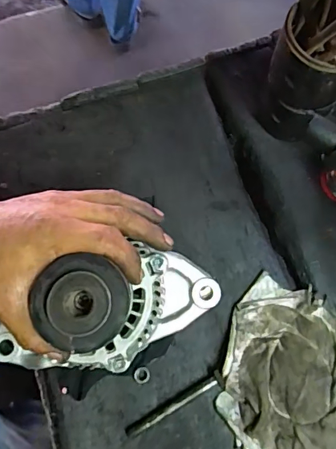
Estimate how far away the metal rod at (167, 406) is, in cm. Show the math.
Opposite edges: (126, 435), (216, 377)
Real size ≈ 10.5 cm
Size in the image = √((216 − 126)² + (435 − 377)²) = 107 px
Focal length ≈ 440 px
Distance = focal length × real size / size in the image = 440 × 10.5 / 107 = 43.2 cm
